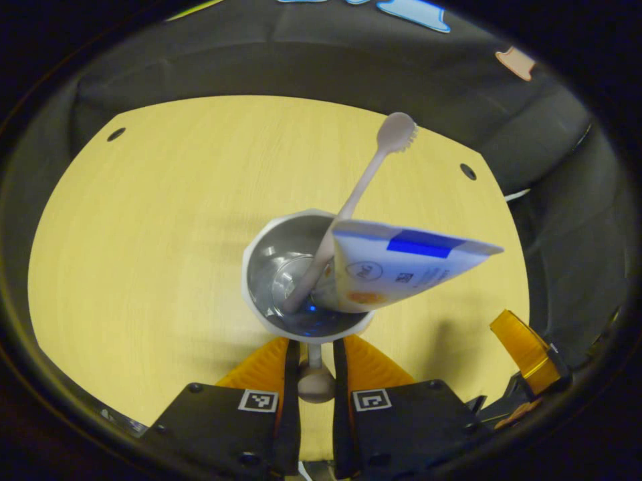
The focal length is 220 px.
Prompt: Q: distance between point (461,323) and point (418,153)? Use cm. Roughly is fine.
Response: 42

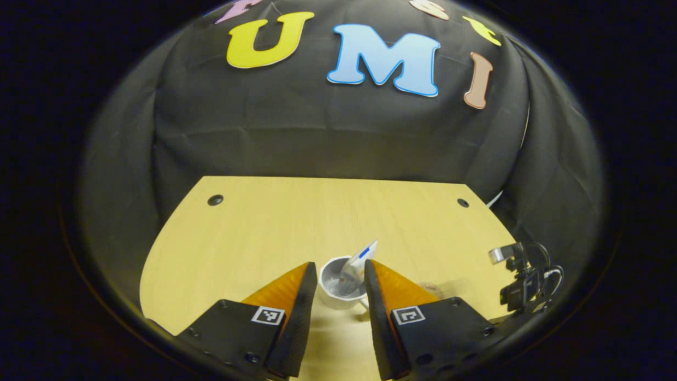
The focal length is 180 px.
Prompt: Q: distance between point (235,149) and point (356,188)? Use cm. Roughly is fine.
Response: 52

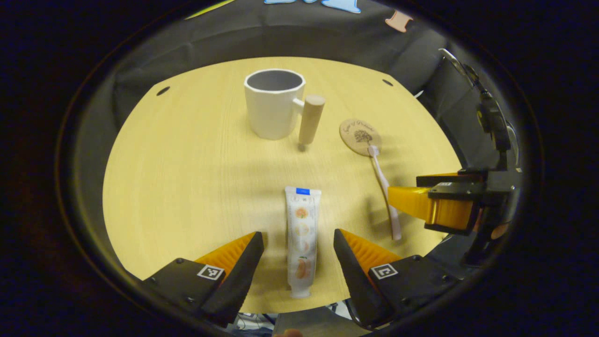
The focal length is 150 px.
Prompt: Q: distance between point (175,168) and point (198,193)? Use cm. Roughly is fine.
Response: 8

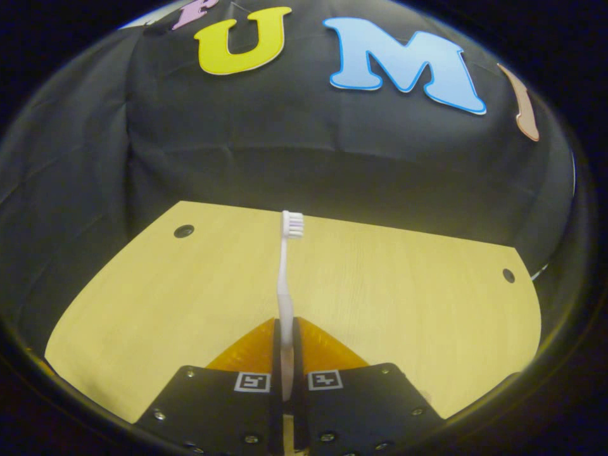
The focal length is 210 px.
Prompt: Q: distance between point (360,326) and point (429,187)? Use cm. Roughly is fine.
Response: 39

